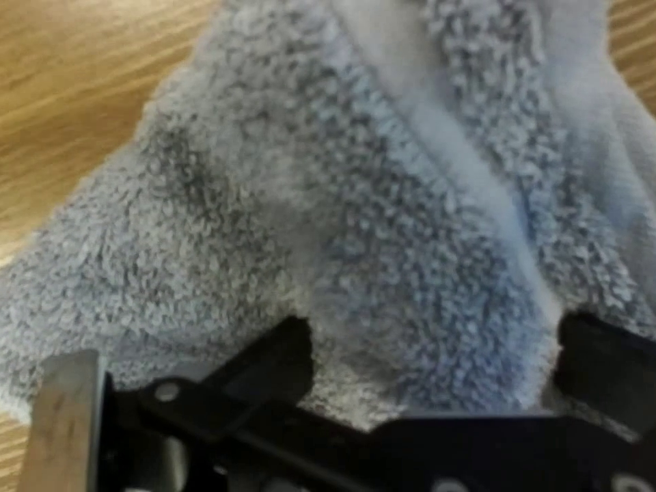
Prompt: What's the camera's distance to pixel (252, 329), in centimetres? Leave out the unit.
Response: 14.7

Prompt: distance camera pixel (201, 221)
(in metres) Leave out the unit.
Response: 0.138

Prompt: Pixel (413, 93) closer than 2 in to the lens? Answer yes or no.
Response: No

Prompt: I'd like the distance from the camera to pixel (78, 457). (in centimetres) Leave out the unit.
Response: 8.3

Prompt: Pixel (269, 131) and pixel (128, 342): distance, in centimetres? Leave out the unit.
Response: 7.5

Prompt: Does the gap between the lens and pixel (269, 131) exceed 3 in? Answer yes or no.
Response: Yes

